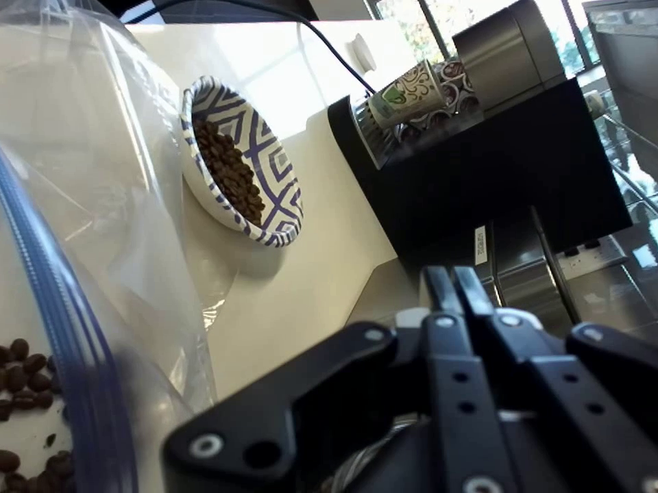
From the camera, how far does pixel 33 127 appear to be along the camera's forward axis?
0.272 meters

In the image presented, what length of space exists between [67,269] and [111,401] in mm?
47

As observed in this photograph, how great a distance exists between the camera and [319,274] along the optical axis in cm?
52.9

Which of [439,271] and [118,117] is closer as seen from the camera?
[439,271]

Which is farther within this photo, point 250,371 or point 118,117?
point 250,371

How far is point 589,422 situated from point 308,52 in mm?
790

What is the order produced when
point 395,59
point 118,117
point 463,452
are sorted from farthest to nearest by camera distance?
point 395,59
point 118,117
point 463,452

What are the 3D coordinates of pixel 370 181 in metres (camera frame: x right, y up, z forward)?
(0.063, 0.099, 0.758)

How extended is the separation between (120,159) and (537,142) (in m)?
0.593

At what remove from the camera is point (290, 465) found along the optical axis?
0.087 metres

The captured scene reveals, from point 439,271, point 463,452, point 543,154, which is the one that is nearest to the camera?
point 463,452

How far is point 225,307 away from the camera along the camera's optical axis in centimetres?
37.4

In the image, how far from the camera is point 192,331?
0.684ft

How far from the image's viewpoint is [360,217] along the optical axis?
27.95 inches

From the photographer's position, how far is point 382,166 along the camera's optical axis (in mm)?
759

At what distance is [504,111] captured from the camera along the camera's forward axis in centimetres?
67.1

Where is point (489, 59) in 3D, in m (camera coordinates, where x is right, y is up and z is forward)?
(0.242, 0.283, 0.747)

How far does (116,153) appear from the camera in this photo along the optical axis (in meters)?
0.230

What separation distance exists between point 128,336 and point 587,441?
0.159 meters

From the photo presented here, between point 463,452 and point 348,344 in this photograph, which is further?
point 348,344

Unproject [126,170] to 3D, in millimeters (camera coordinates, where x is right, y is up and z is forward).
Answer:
(-88, 33, 225)

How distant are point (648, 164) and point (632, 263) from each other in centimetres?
45.6

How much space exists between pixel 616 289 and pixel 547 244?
0.449m
